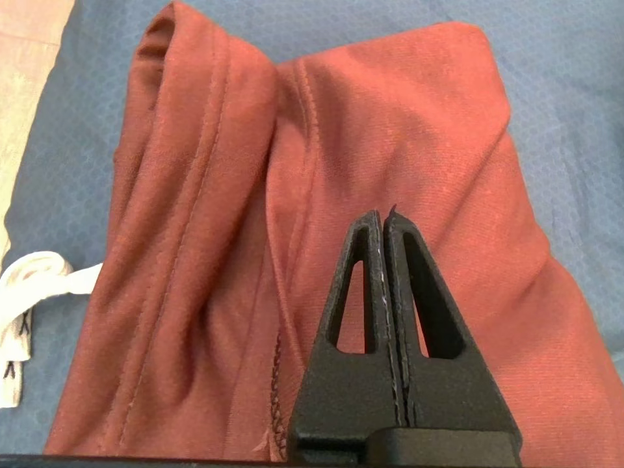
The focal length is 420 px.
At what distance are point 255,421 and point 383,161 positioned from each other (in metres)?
0.111

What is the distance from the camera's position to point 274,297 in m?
0.165

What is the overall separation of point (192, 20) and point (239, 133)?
50mm

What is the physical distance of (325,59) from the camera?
20.4 centimetres

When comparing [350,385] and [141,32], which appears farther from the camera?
[141,32]

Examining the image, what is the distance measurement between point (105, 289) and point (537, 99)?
300mm

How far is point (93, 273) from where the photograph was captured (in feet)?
0.666

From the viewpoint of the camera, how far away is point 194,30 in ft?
0.555

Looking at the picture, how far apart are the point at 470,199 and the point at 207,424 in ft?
0.458

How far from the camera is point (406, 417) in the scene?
72 millimetres

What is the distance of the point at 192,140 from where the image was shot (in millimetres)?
161

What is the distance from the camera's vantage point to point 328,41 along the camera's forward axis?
27.3 cm

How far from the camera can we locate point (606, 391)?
18.9 centimetres

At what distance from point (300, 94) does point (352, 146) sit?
4.4 centimetres

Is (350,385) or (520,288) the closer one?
(350,385)

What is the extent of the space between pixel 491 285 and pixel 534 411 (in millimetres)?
61

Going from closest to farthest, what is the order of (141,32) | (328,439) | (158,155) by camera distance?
(328,439)
(158,155)
(141,32)

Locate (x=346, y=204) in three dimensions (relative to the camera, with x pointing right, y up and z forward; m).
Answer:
(0.015, 0.012, 0.179)

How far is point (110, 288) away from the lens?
153mm

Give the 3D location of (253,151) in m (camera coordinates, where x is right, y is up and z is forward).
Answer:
(-0.024, 0.033, 0.174)

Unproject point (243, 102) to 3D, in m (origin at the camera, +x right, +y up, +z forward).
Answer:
(-0.027, 0.052, 0.170)

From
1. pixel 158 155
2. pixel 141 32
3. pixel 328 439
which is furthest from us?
pixel 141 32

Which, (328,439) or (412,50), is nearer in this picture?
(328,439)
